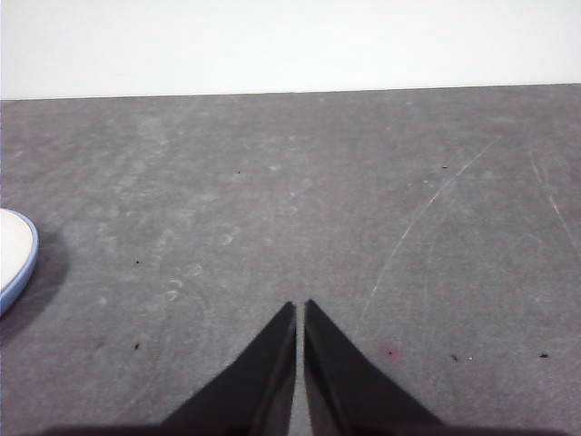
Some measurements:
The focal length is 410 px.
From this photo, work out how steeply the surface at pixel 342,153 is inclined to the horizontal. 0°
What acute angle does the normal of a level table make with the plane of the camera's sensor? 33°
